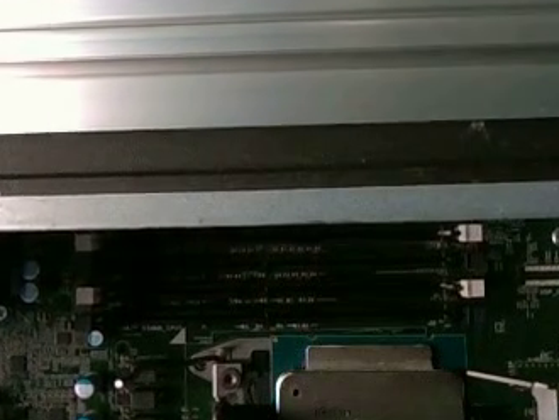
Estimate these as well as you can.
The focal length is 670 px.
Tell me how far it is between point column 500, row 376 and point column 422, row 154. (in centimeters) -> around 17.1 centimetres
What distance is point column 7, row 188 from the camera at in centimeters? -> around 13.1 centimetres
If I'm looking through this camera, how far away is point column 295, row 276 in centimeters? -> around 27.3 centimetres
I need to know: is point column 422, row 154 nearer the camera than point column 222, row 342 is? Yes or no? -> yes
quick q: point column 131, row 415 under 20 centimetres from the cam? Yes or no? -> no
